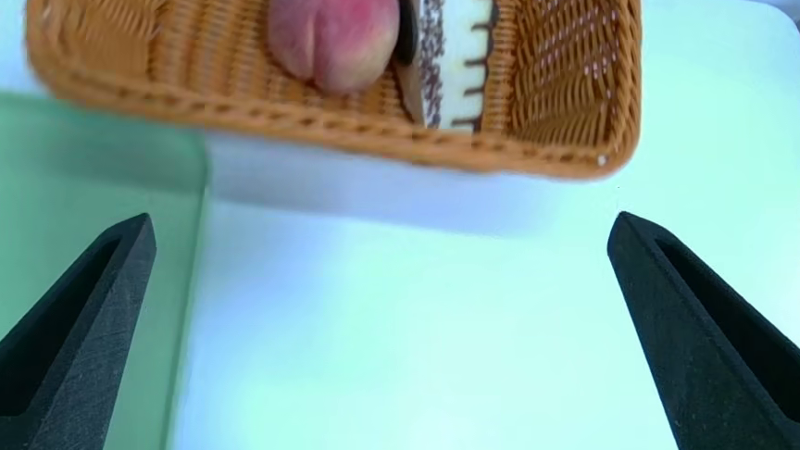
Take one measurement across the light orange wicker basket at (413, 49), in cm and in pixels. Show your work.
Real span ≈ 29.5 cm
Edge pixels: (28, 49), (639, 49)
Span in pixels = 639 - 28 = 611 px
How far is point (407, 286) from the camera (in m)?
0.352
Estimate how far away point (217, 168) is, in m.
0.353
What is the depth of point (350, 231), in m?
0.355
